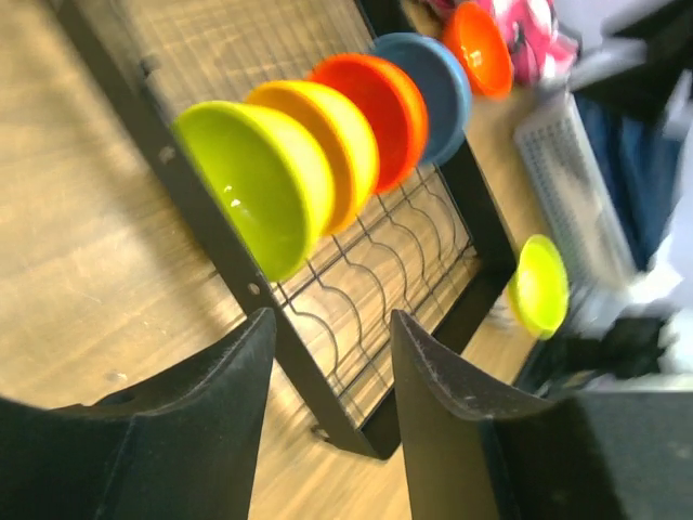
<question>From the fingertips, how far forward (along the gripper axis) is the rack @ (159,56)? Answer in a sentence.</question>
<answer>Along where the gripper points, the separation between its tips and the rack @ (159,56) is 243 millimetres.</answer>
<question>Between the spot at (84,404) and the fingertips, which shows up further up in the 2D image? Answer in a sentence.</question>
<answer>In the 2D image, the fingertips appear further up.</answer>
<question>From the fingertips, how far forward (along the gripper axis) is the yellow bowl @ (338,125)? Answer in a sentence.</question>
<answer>Along where the gripper points, the separation between its tips and the yellow bowl @ (338,125) is 152 millimetres.</answer>
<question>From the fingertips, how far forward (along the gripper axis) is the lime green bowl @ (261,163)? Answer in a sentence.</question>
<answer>Along where the gripper points, the separation between its tips and the lime green bowl @ (261,163) is 122 millimetres.</answer>
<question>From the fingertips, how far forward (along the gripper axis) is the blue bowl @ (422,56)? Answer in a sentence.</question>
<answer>Along where the gripper points, the separation between its tips and the blue bowl @ (422,56) is 273 millimetres.</answer>
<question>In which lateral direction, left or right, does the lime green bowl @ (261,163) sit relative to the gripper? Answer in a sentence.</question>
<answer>From the hand's current position, the lime green bowl @ (261,163) is to the left.</answer>
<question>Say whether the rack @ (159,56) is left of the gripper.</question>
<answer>Yes</answer>
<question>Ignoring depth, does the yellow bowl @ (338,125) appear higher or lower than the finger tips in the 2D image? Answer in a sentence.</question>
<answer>The yellow bowl @ (338,125) is higher in the 2D image.</answer>
